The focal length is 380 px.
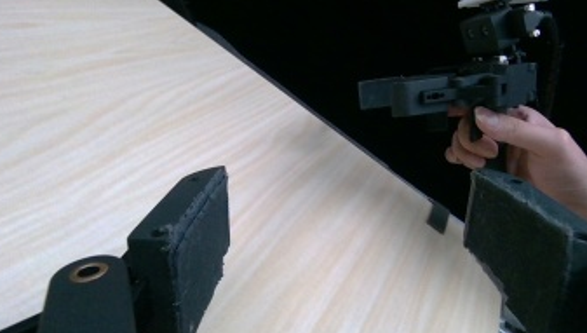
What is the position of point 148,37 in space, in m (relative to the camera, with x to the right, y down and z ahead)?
(-0.155, -0.139, 0.417)

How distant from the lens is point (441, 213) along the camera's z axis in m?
0.398

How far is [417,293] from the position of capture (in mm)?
301

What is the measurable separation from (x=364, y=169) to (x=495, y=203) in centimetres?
32.3

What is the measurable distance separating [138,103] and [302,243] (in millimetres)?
183

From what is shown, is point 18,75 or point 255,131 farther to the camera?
point 255,131

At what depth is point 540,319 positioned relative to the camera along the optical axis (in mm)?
65

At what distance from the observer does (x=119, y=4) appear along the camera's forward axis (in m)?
0.442

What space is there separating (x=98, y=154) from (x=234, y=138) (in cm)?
11.4

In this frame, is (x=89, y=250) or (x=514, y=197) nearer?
(x=514, y=197)

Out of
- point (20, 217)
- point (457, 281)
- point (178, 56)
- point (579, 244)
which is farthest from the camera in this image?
point (178, 56)

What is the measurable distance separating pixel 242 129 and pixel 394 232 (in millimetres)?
172

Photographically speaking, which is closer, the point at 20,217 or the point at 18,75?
the point at 20,217

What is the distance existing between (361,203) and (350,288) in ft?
0.324

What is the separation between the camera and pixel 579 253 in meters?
0.060

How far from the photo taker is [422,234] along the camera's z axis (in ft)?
1.180

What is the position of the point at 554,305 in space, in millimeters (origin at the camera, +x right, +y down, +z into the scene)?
(45, 24, 62)

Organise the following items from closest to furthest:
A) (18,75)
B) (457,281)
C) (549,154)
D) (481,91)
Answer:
(481,91)
(549,154)
(18,75)
(457,281)

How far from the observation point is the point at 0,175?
0.774ft

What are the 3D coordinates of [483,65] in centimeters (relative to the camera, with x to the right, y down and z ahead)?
(14.9, -7.9, 28.8)

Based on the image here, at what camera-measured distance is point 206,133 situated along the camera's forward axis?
34.0cm

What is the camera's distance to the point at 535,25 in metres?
0.266

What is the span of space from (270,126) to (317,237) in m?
0.137
